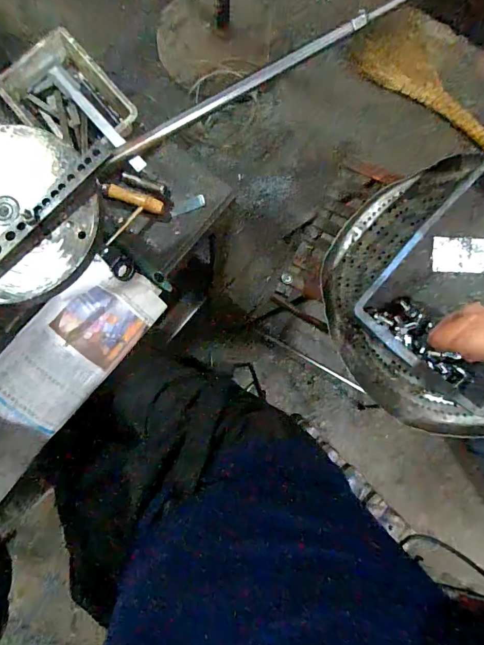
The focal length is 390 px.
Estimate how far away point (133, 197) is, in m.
0.52
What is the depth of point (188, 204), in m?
0.53
